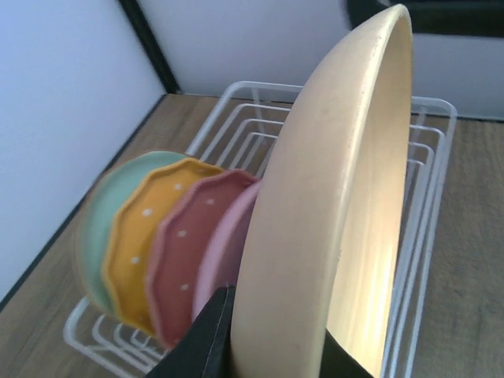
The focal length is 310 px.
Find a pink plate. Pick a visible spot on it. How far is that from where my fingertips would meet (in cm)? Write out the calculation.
Where the fingertips would meet: pixel (257, 304), depth ≈ 9.5 cm
Pink plate: pixel (184, 234), depth ≈ 28.7 cm
Forward = object depth - fingertip depth = 28.7 - 9.5 = 19.2 cm
Right of the fingertips ≈ -6.6 cm
Down from the fingertips ≈ 0.5 cm
Total distance = √(forward² + right² + down²) = √(19.2² + (-6.6)² + 0.5²) = 20.3 cm
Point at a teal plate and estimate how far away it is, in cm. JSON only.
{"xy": [120, 183], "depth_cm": 31.0}
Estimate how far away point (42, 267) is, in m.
0.506
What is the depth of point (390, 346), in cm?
33.2
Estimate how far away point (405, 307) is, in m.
0.348
